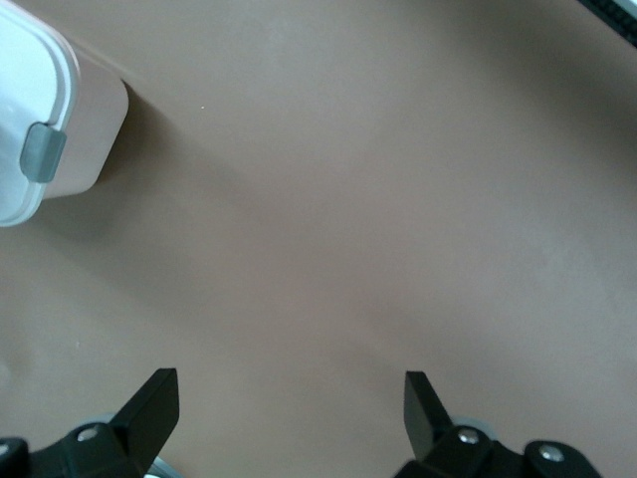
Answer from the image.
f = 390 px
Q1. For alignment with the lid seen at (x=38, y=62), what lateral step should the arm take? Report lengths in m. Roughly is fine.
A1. 0.28 m left

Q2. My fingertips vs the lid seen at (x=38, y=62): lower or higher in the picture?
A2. lower

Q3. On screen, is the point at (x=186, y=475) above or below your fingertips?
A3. below

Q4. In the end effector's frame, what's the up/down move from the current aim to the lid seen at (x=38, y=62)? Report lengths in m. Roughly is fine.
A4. 0.22 m up

